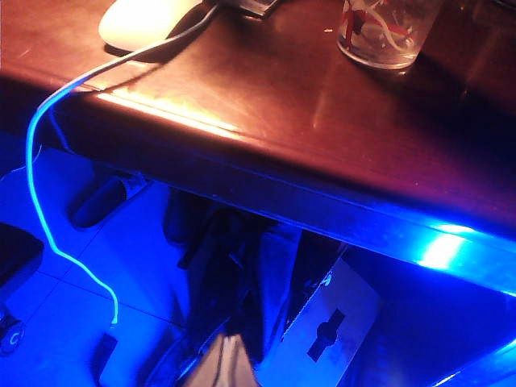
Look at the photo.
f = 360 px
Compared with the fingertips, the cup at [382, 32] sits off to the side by 10.1 centimetres right.
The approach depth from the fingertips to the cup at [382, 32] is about 25.6 centimetres.
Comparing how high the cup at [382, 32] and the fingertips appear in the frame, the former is higher.
